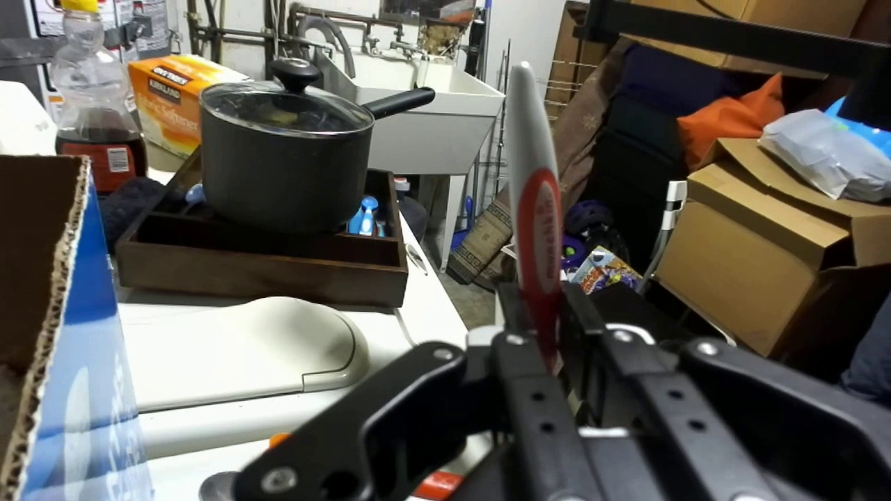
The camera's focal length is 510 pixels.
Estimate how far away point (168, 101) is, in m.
0.805
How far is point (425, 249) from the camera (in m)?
2.759
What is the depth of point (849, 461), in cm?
9.4
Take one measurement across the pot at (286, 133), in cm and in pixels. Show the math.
Real size ≈ 17.9 cm
Edges: (286, 232), (318, 89)
Size in pixels = sqrt((318 - 286)^2 + (232 - 89)^2) = 147 px
